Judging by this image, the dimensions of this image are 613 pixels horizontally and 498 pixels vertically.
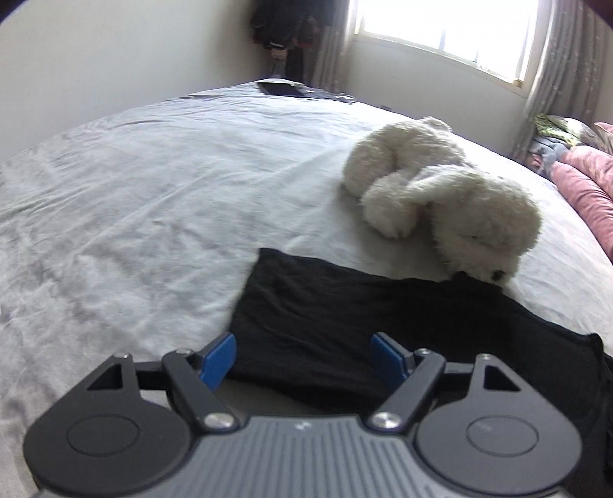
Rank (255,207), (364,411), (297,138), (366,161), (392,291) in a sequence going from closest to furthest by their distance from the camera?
(364,411) → (392,291) → (255,207) → (366,161) → (297,138)

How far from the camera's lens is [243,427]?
0.198 feet

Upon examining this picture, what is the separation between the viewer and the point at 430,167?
10.66 inches

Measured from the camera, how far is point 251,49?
5.497 ft

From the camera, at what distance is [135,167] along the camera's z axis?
35.5 centimetres

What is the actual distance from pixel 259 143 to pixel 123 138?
0.967ft

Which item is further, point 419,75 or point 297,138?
point 419,75

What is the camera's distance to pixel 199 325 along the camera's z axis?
0.181m

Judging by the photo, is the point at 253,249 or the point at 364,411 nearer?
the point at 364,411

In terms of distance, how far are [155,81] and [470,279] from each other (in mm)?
1714

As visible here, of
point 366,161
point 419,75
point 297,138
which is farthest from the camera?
point 419,75

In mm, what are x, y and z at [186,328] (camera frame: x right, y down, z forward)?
(-76, 39, 177)

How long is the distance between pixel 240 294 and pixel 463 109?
227.6cm

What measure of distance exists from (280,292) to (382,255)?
11.5 centimetres

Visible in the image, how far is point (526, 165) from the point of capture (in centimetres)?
138.7

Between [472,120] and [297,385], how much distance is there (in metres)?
2.311

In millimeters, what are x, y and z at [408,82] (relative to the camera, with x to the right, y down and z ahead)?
(814, -1426, 1736)

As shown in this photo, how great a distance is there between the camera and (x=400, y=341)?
0.627 ft

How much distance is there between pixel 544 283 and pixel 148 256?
0.468 metres

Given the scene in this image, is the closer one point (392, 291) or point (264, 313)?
point (264, 313)

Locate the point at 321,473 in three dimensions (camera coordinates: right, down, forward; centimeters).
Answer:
(0.4, 3.9, 4.5)

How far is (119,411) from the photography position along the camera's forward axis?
55mm

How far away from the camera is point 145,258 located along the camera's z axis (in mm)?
221
